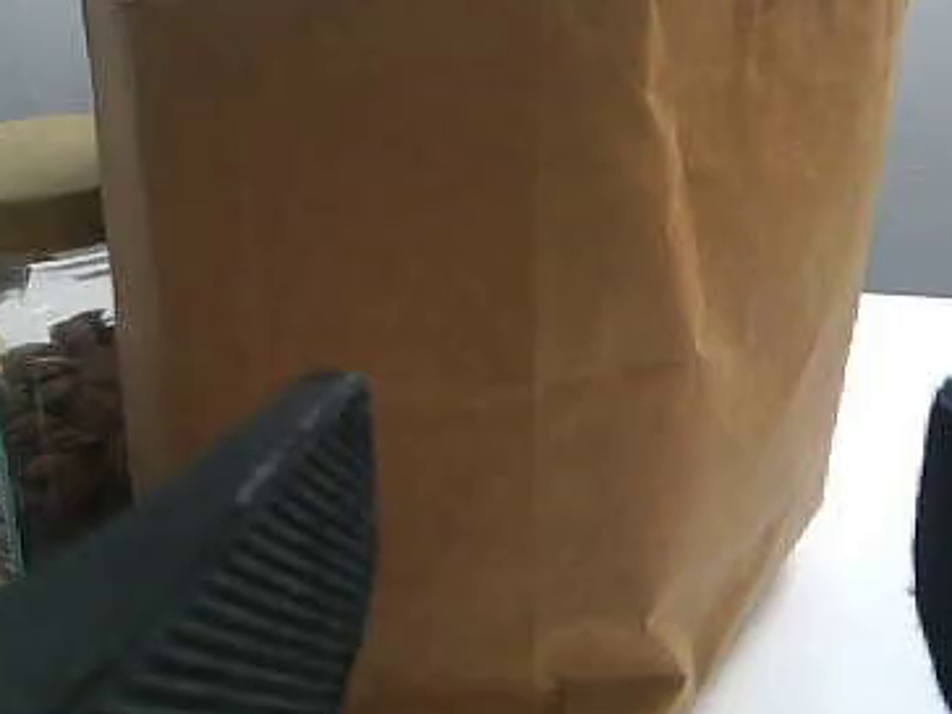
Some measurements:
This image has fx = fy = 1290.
In gripper-forward terms, how far away is the paper shopping bag at (506, 278) from the tips? I need it in millimeters. about 169 millimetres
aligned with the paper shopping bag at (506, 278) within 30 millimetres? (Y/N) N
